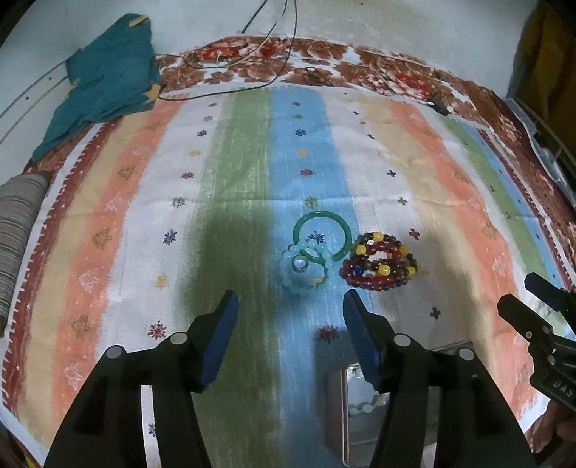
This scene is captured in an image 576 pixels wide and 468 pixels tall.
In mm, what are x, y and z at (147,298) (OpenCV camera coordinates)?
(-162, 74, 226)

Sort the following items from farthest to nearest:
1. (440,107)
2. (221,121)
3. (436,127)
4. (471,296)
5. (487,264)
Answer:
(440,107) → (436,127) → (221,121) → (487,264) → (471,296)

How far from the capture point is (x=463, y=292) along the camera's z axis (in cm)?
25.0

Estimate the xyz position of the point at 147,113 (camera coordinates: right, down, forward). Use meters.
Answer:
(-0.353, -0.304, 0.451)

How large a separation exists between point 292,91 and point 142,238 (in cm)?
48.7

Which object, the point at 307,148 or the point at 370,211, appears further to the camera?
the point at 307,148

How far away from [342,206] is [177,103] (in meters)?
0.488

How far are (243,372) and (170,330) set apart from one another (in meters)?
0.089

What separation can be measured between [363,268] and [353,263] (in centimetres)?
1.4

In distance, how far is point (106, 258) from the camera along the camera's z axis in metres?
0.248

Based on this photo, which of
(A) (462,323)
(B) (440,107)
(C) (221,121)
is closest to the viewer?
(A) (462,323)

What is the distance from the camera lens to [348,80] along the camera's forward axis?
579 millimetres

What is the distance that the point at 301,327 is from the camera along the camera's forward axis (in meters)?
0.229

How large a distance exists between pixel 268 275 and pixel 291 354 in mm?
92

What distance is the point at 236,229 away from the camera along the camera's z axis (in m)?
0.289

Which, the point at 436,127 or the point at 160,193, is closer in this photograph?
the point at 160,193

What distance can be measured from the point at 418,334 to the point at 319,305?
0.128 meters

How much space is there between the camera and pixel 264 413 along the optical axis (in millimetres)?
171

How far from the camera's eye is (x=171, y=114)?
17.38 inches

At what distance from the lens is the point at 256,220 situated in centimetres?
30.0

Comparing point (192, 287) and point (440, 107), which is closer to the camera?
point (192, 287)

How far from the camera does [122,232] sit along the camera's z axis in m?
0.271

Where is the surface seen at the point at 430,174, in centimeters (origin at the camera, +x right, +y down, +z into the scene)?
(27.1, -11.5, 37.4)
